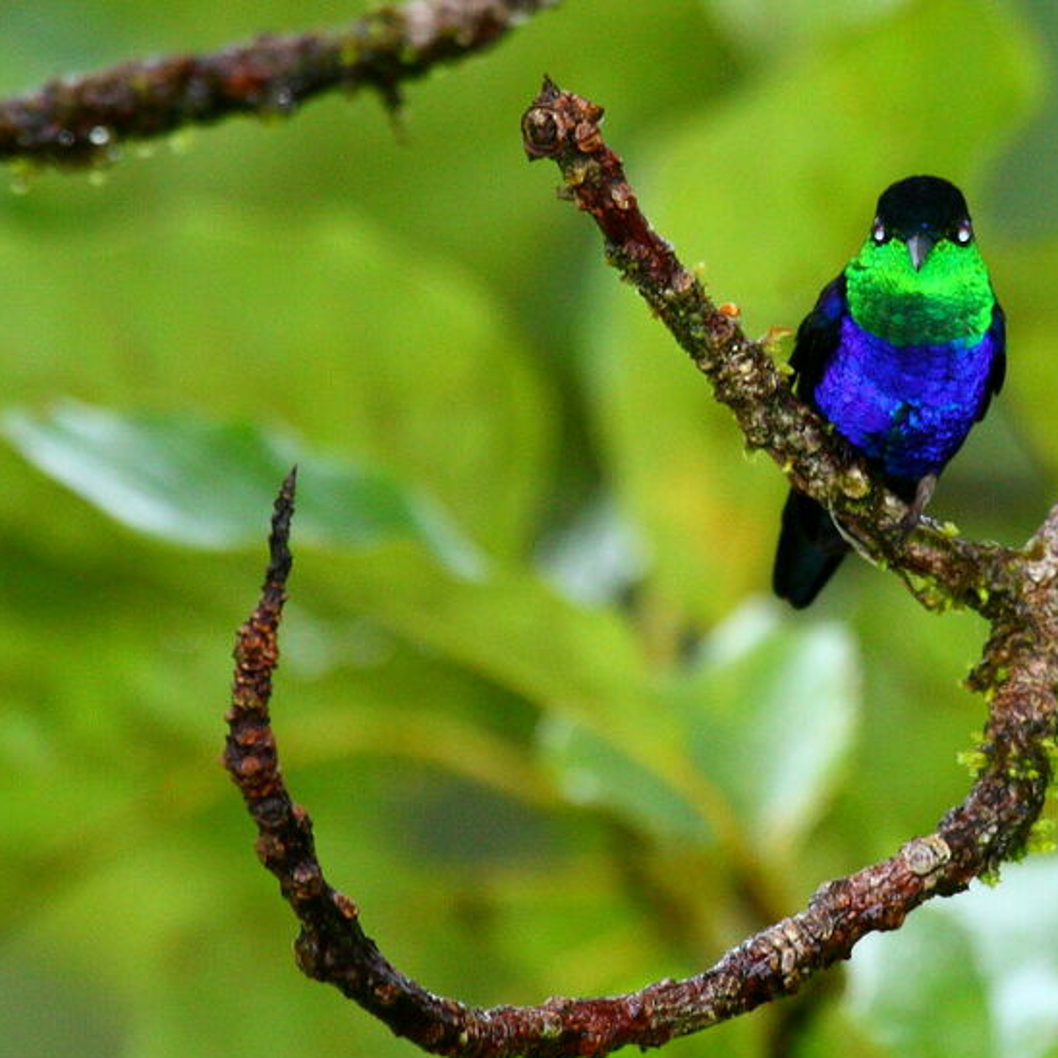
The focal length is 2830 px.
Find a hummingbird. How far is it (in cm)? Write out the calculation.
Position in the image: (896, 365)
Edges: (800, 609), (954, 188)
Size in the image = √((954 - 800)² + (609 - 188)²) = 448 px
True size ≈ 8.5 cm
Distance = focal length × true size / size in the image = 2830 × 8.5 / 448 = 53.7 cm
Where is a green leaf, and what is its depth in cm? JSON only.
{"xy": [221, 481], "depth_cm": 60.4}
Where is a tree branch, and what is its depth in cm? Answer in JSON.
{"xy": [873, 518], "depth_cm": 46.1}
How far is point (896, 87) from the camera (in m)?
0.695
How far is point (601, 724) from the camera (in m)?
0.654
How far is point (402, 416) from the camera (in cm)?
76.3
